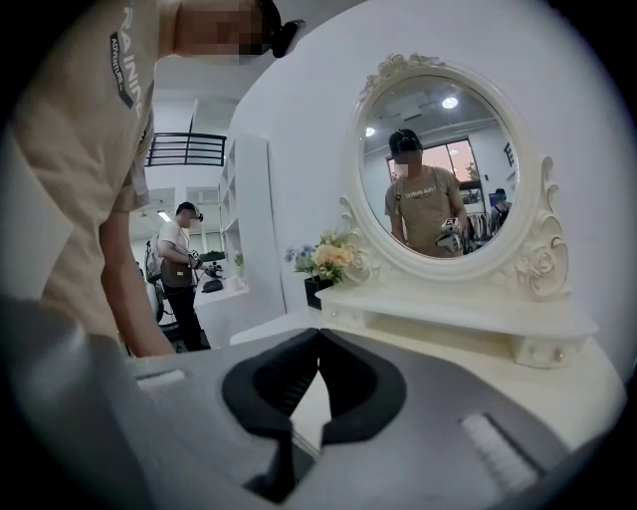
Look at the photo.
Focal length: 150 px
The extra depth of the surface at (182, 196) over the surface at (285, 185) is 134 centimeters.
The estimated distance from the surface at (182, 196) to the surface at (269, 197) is 266 centimeters.
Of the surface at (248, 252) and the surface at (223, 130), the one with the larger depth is the surface at (223, 130).
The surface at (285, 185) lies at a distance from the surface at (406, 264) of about 82 centimeters.
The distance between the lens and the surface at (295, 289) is 99 centimeters.
